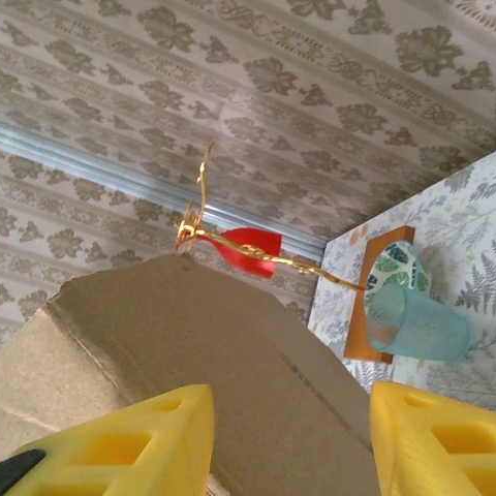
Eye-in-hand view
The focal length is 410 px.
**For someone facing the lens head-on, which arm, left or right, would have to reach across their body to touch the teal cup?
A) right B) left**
A) right

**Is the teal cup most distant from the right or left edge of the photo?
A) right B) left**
B) left

